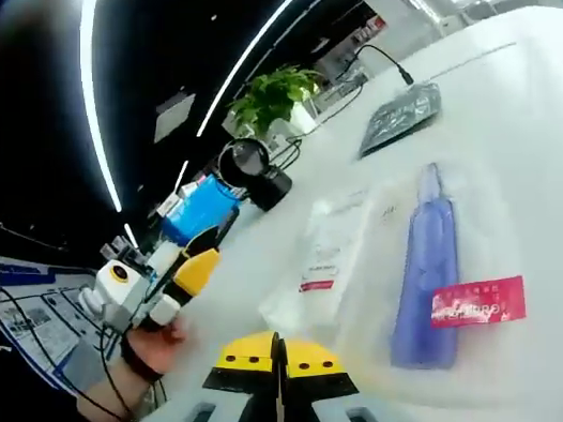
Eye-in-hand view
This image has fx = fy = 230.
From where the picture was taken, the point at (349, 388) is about 6 cm away.
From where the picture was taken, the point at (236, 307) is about 23 cm away.
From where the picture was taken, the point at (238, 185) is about 41 cm away.
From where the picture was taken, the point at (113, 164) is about 327 cm away.
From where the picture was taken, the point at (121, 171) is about 368 cm away.
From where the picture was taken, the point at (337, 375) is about 6 cm away.
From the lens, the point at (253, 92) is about 77 cm away.
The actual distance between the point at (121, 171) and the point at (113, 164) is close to 44 cm.
